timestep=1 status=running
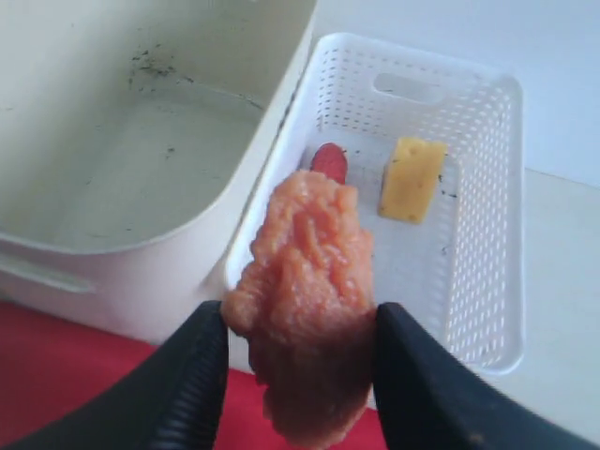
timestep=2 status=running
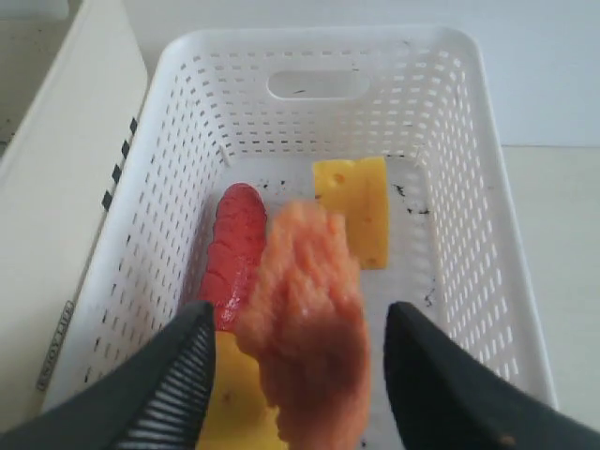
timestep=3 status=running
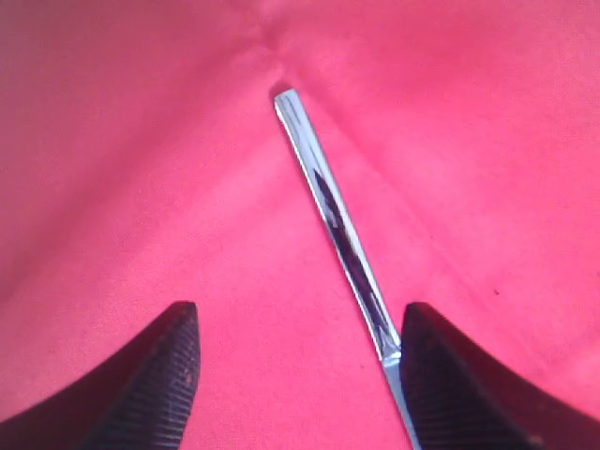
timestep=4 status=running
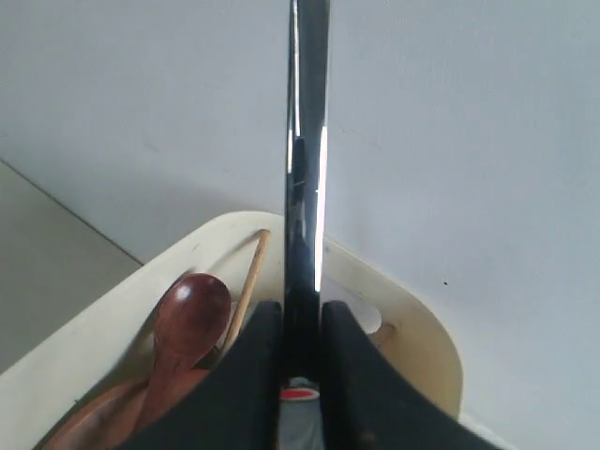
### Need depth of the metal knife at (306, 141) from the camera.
approximately 97 mm

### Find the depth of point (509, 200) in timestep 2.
approximately 159 mm

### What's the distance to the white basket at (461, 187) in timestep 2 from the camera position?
approximately 202 mm

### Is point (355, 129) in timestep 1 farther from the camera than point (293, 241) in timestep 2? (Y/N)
Y

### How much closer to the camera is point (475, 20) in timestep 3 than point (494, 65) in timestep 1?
157 mm

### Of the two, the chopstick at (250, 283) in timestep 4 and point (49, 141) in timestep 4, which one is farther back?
point (49, 141) in timestep 4

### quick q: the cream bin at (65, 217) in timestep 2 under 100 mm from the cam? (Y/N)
N

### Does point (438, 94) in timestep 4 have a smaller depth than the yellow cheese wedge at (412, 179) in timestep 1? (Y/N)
Y

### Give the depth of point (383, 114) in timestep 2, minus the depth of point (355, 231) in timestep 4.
-54 mm

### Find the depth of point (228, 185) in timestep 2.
approximately 276 mm

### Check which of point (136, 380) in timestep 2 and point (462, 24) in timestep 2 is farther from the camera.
point (462, 24) in timestep 2

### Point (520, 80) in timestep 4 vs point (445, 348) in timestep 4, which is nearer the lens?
point (520, 80) in timestep 4

